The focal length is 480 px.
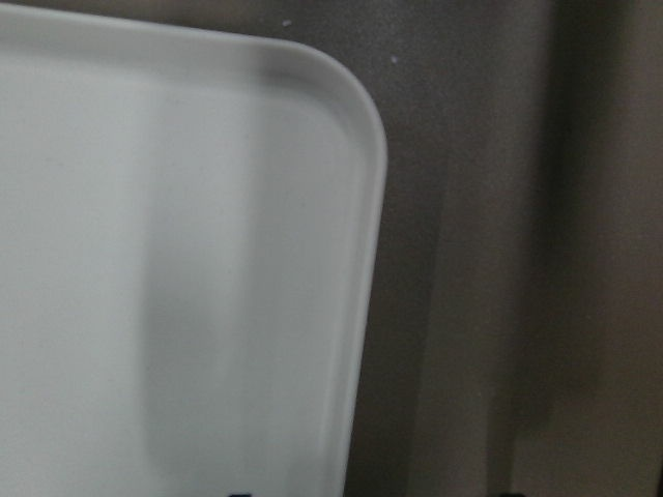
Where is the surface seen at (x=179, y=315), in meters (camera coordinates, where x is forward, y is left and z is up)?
(0.154, 0.049, -0.022)

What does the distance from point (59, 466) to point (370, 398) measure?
10.3 cm

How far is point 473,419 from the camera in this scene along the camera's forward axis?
0.503ft

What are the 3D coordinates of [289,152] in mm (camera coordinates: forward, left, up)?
(154, 14, 30)

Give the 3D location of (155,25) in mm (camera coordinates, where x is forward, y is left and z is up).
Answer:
(155, 57, 72)

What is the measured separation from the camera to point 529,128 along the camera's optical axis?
0.505ft

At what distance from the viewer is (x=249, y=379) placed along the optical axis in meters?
0.153

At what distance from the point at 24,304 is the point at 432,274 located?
5.20 inches

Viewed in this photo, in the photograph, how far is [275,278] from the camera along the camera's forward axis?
154mm

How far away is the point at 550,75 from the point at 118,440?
182 millimetres

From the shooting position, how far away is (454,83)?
154 millimetres

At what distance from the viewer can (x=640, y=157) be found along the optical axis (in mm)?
153

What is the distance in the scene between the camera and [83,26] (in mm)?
155

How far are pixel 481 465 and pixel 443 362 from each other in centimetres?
3.5

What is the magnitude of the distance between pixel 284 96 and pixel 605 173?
0.106 metres

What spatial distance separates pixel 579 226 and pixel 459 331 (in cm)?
5.1

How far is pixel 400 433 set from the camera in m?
0.153

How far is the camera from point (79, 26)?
0.155m
